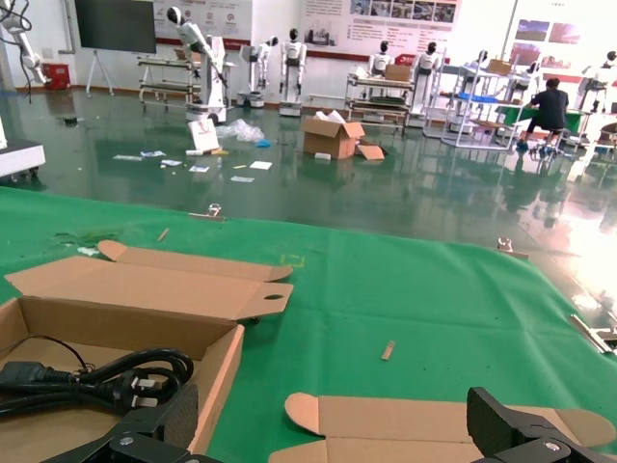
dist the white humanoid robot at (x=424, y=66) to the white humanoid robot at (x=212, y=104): 295.4 centimetres
